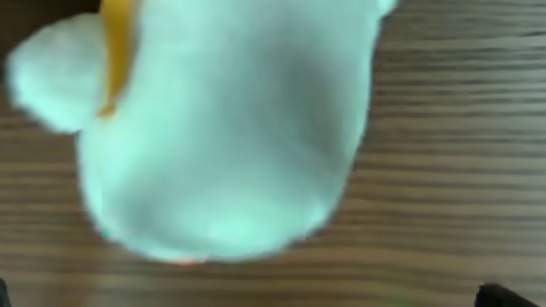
[request] Pixel (59, 166) from pixel (271, 248), distance? (in inches)
[reply] Roughly 5.2 inches
[request] How do pixel (392, 113) and pixel (175, 268) compare, which is closer to the camera?
[reply] Pixel (392, 113)
[request] please estimate depth for pixel (124, 16)
(in inches)
[reply] Roughly 4.0 inches
[request] Distance from pixel (175, 268) to pixel (392, 113)? (in inches)
[reply] Roughly 5.2 inches
[request] Which lies at a shorter distance from the camera: pixel (271, 248) or pixel (534, 123)?
[reply] Pixel (271, 248)
